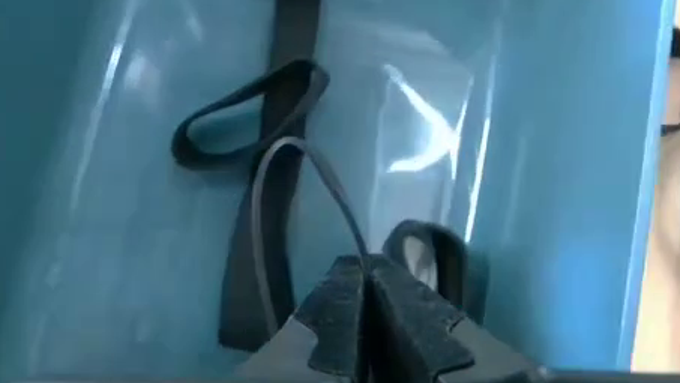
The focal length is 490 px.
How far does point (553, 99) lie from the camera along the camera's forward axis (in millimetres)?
146

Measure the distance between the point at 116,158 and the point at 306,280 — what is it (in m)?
0.080

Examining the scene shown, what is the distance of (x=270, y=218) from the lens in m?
0.162

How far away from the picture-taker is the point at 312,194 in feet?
0.557

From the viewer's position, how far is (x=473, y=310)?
0.156 meters

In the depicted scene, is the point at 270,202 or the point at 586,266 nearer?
the point at 586,266

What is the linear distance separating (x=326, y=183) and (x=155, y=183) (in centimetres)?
6.0

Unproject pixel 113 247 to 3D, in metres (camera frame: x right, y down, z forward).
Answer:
(-0.079, 0.019, 0.165)

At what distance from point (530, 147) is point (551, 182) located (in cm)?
1.9

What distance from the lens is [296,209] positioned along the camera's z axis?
0.554 ft

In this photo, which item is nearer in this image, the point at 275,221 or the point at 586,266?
the point at 586,266

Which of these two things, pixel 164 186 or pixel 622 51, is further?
pixel 164 186

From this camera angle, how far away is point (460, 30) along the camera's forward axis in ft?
0.592

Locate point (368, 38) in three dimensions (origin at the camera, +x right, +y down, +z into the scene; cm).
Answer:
(1.0, -5.6, 17.9)

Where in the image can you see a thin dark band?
[266, 227]

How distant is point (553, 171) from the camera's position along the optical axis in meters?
0.137

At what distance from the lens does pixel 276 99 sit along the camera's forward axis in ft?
0.553

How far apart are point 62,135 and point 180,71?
0.047 metres
